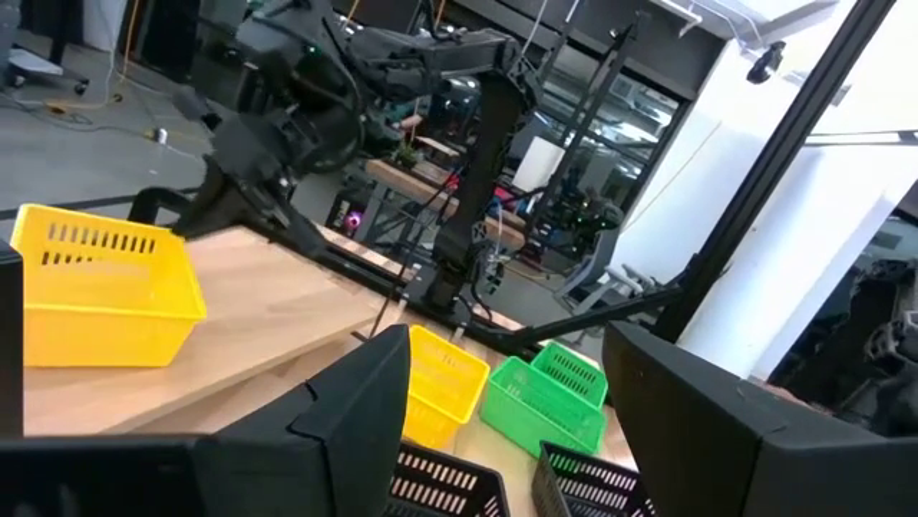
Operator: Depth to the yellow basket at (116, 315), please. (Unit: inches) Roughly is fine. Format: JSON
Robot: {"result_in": 12}
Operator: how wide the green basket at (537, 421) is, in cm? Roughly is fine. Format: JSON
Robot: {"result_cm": 15}
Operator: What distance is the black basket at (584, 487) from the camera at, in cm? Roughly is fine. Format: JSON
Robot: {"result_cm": 52}
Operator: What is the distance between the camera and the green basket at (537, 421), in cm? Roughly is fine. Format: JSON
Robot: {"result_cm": 56}
